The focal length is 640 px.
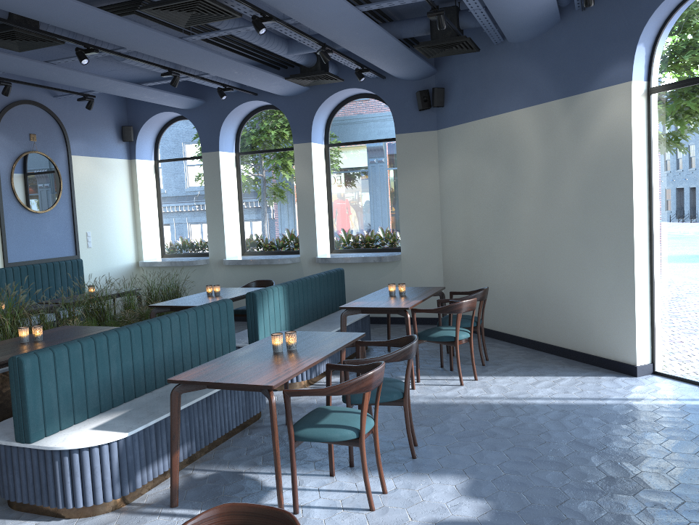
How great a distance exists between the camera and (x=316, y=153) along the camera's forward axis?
31.5 ft

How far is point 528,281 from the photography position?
7245 millimetres

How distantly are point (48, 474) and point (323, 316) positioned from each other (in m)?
4.05

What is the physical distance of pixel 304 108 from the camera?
9.44m

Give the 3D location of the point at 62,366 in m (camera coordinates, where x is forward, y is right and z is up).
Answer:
(3.85, -1.71, -0.62)

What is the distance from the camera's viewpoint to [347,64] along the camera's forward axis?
8047 millimetres

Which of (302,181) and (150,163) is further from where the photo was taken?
(150,163)

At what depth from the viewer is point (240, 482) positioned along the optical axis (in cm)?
406

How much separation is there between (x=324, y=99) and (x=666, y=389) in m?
5.98

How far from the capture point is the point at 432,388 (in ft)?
19.4

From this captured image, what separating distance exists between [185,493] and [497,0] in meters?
4.60

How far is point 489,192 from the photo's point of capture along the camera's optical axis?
777 centimetres

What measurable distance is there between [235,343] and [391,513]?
8.29ft

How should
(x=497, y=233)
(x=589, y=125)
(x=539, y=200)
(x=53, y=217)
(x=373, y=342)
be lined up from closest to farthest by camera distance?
(x=373, y=342) < (x=589, y=125) < (x=539, y=200) < (x=497, y=233) < (x=53, y=217)

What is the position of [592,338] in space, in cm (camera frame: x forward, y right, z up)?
(642, 242, -76)

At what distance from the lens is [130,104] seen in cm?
1056

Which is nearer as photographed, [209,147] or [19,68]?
[19,68]

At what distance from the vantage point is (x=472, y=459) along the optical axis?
423 cm

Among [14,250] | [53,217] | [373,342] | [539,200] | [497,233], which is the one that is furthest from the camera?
[53,217]

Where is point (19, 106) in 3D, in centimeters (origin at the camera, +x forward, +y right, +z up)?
(865, -445, 210)

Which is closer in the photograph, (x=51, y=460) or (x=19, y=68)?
(x=51, y=460)

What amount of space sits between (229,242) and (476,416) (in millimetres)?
6153

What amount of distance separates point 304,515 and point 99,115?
829cm
